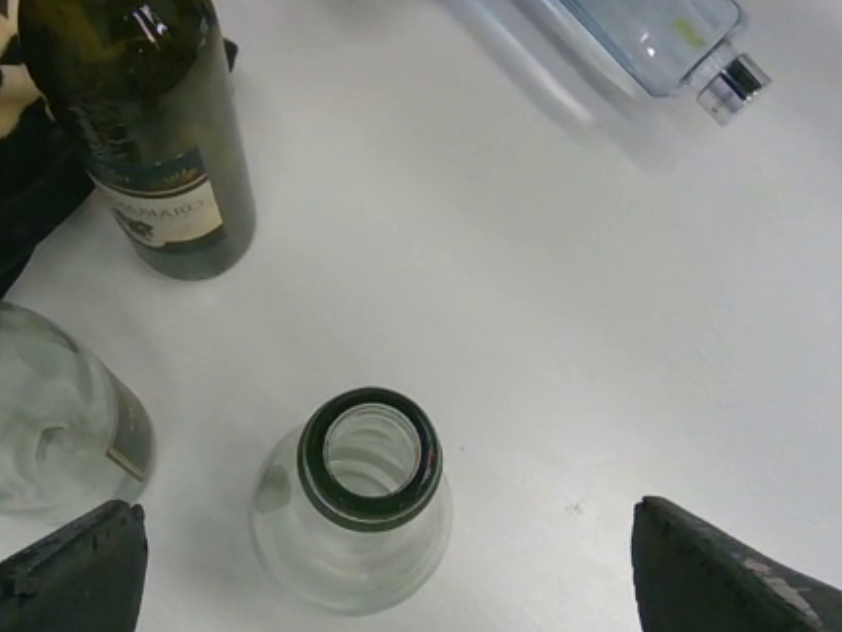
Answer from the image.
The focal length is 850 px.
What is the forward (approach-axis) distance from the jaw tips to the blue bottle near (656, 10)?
About 39.4 cm
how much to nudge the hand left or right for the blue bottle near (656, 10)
Right: 15.2 cm
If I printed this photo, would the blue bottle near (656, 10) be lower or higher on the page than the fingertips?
Higher
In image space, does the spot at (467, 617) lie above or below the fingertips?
Below
